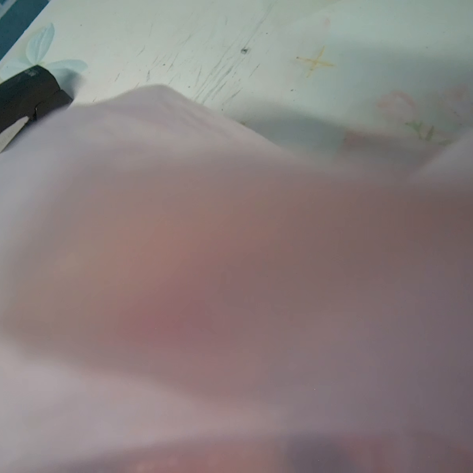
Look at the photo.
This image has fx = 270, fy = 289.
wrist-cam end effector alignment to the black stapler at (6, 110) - 15 centimeters to the left / 8 centimeters up
